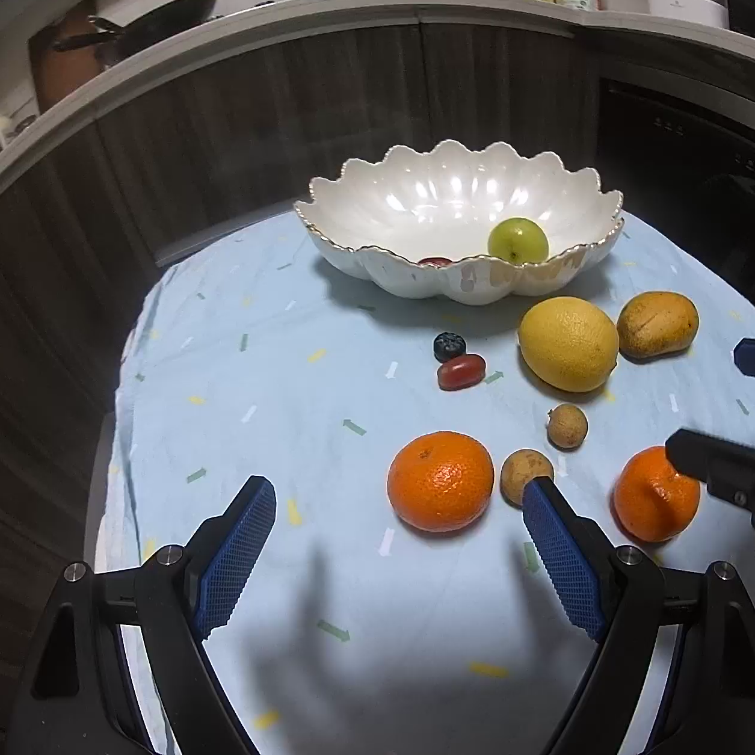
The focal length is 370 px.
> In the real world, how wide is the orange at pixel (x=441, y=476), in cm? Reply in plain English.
To fit around the orange at pixel (x=441, y=476), the fingers should spread 4 centimetres.
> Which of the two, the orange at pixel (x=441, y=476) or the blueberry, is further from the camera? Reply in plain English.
For the orange at pixel (x=441, y=476) versus the blueberry, the deeper object is the blueberry.
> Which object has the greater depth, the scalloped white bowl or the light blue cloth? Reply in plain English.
Ranking the scalloped white bowl and the light blue cloth by depth, the farther comes out as the scalloped white bowl.
